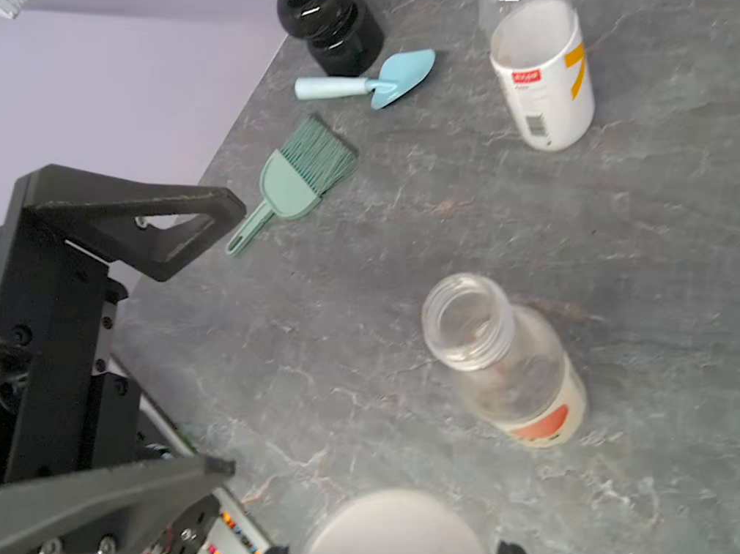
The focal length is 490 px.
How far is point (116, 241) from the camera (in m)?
0.205
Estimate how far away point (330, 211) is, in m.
0.566
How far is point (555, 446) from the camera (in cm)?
35.6
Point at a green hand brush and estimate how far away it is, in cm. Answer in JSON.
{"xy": [316, 160], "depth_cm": 59.4}
